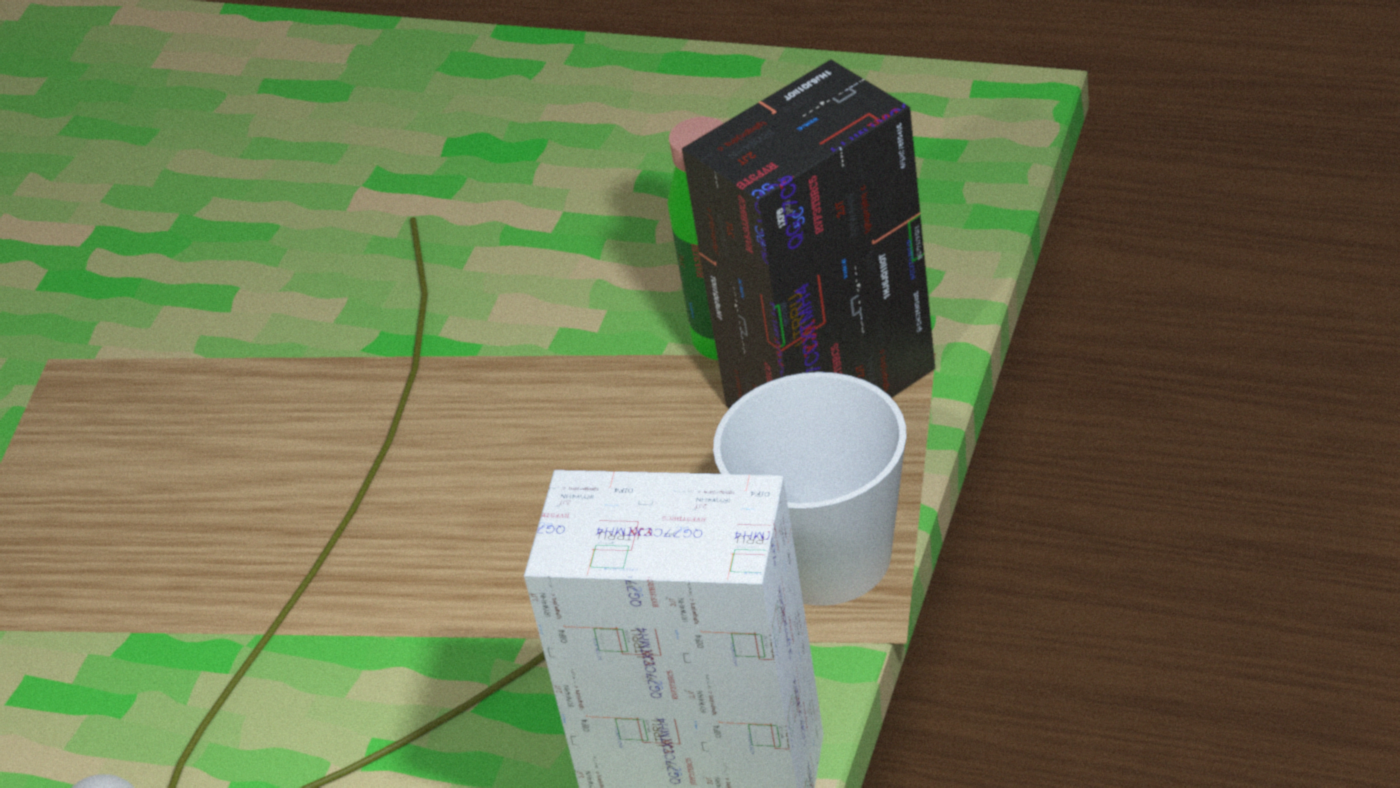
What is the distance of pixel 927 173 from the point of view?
149.0cm

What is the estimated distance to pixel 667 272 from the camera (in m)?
1.456

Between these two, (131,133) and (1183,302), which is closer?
(131,133)

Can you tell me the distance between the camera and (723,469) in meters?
1.219

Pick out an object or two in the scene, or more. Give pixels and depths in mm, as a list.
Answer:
- cup [824, 462]: 1284 mm

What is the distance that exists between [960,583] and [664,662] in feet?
3.407

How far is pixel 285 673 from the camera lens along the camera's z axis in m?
1.273

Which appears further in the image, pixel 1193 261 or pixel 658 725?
pixel 1193 261

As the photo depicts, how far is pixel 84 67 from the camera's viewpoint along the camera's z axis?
1683mm

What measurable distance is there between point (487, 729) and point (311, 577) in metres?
0.144

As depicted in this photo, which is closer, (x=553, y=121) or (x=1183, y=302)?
(x=553, y=121)

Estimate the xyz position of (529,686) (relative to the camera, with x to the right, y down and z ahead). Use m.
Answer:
(-0.081, 0.140, 1.246)

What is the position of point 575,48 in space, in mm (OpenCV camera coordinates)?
(-78, -215, 1626)

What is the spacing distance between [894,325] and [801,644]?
0.806 ft

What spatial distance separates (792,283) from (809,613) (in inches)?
6.27

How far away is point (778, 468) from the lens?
1280mm

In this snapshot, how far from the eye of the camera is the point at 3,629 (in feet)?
4.333

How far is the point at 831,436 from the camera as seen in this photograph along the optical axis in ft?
4.181
